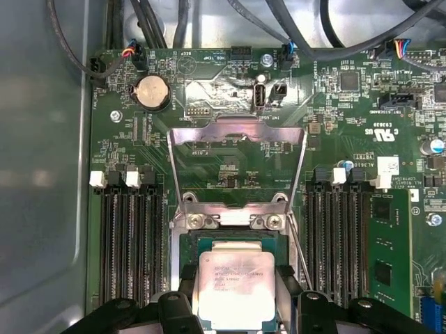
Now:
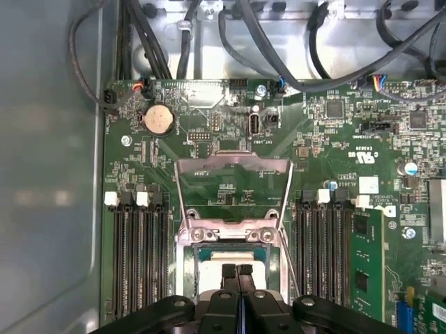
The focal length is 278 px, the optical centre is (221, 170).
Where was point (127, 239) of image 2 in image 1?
[117, 226]
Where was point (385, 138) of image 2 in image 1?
[407, 113]
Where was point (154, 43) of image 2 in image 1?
[147, 9]
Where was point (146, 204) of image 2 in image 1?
[137, 186]
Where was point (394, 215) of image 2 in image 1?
[417, 199]
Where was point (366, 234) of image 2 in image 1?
[388, 219]
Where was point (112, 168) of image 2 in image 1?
[100, 147]
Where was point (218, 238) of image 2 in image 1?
[219, 225]
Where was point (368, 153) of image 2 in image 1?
[388, 130]
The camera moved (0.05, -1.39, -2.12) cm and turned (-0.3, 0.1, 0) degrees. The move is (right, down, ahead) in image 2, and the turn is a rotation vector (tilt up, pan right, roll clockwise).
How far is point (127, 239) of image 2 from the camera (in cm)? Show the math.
Same point in image 1: (117, 226)
Lens distortion: small
Corrected for the turn = (117, 226) rotated by (0.3, -0.1, 0) degrees = (117, 225)
Parallax in y = 225 - 239 = -14 px
Pixels from centre = 225 - 170 = 55 px
Depth = (focal length * move down - pixels from centre * move ahead) / parallax = (278 * (-1.39) - 55 * (-2.12)) / (-14) = (-386.42 - (-116.6)) / (-14) = -269.82 / (-14) = 19.3 cm
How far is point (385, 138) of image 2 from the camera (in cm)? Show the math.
Same point in image 1: (407, 113)
Lens distortion: small
Corrected for the turn = (407, 113) rotated by (0.3, -0.1, 0) degrees = (407, 112)
Parallax in y = 112 - 138 = -26 px
Pixels from centre = 112 - 170 = -58 px
Depth = (focal length * move down - pixels from centre * move ahead) / parallax = (278 * (-1.39) - (-58) * (-2.12)) / (-26) = (-386.42 - 122.96) / (-26) = -509.38 / (-26) = 19.6 cm
